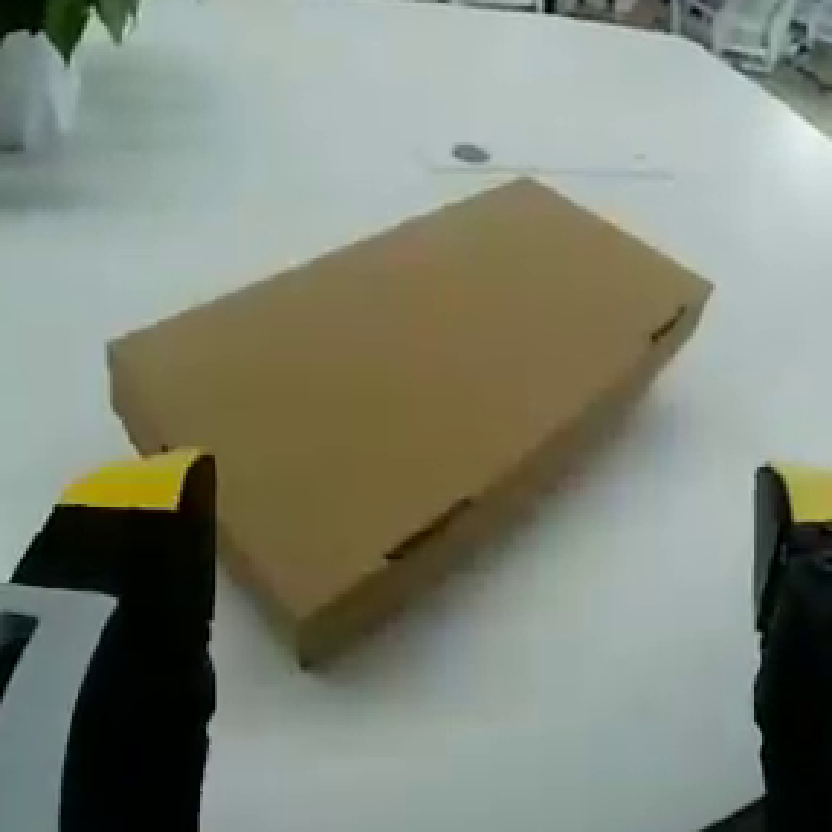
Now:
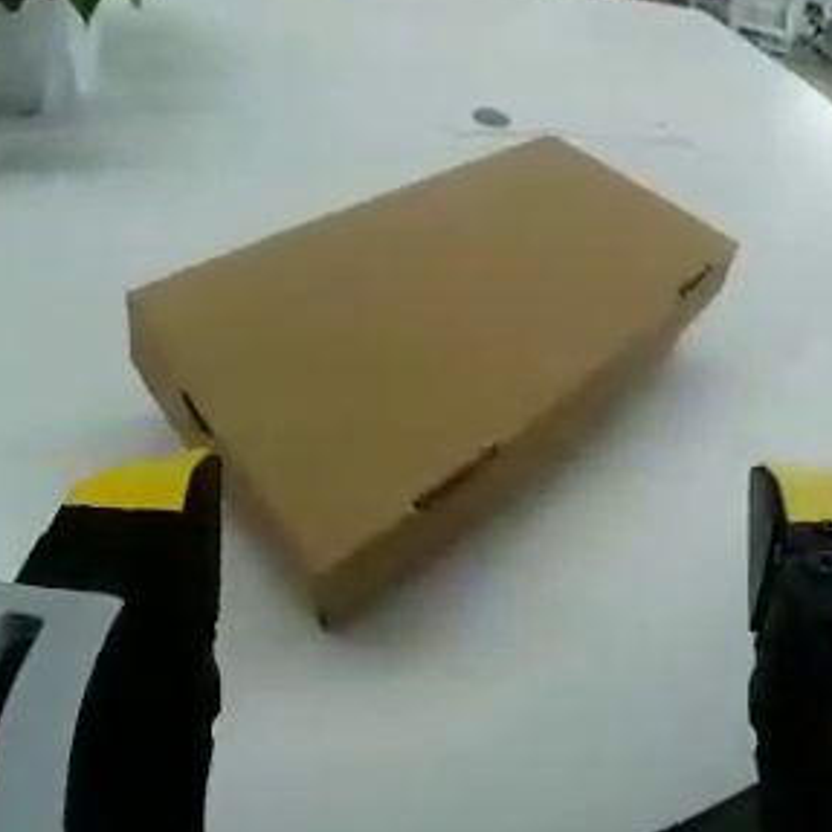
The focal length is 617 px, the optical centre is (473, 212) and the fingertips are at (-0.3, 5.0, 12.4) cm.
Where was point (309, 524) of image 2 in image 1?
[287, 571]
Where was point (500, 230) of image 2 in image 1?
[474, 278]
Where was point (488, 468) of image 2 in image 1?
[460, 519]
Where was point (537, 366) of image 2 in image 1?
[510, 416]
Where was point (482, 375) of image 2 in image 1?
[455, 426]
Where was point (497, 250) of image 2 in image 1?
[470, 299]
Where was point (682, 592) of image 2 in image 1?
[665, 625]
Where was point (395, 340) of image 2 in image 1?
[370, 391]
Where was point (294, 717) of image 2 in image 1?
[280, 750]
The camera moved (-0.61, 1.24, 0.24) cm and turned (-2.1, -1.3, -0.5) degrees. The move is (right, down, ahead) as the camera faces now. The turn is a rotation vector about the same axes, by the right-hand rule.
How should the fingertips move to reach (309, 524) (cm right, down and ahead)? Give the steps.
Same point in image 1: (287, 571)
Lens distortion: too large to triangulate
Depth ≈ 17.4 cm
Right of the camera ≈ -5.2 cm
Down from the camera ≈ 10.0 cm
Offset = (right, down, depth) − fingertips = (-5.2, 10.0, 17.4) − (-0.3, 5.0, 12.4) = (-4.9, 5.0, 5.0) cm
Would the fingertips close on that exact spot? no
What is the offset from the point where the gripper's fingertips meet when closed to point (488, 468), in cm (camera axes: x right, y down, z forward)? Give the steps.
Same point in image 1: (460, 519)
Lens distortion: too large to triangulate
Depth ≈ 21.3 cm
Right of the camera ≈ 0.6 cm
Down from the camera ≈ 9.4 cm
Offset = (right, down, depth) − fingertips = (0.6, 9.4, 21.3) − (-0.3, 5.0, 12.4) = (0.9, 4.4, 8.9) cm
Would the fingertips close on that exact spot? no
